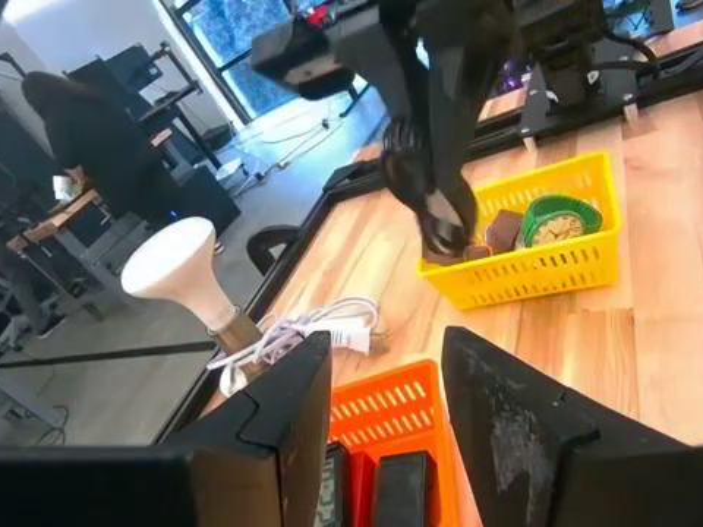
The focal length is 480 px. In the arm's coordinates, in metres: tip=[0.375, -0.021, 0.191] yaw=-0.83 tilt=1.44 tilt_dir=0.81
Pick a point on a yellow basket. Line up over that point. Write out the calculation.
Yellow basket: at (520, 271)
Going straight down, the gripper lands: below the picture
Offset right in the picture ≈ 0.055 m
Offset up in the picture ≈ 0.226 m
Picture right, in the arm's axes = (cos(yaw), sin(yaw)) = (cos(-0.83), sin(-0.83)) = (0.675, -0.738)
Picture up, in the arm's axes = (-sin(yaw), cos(yaw)) = (0.738, 0.675)
Move = offset right × picture right + offset up × picture up = 0.055 × (0.675, -0.738) + 0.226 × (0.738, 0.675) = (0.204, 0.112) m
Target = tip + move = (0.375, -0.021) + (0.204, 0.112) = (0.579, 0.091) m
Length of the move = √(0.204² + 0.112²) = 0.233 m
Already lined up (within 0.02 m)? 0.233 ≥ 0.02, so no
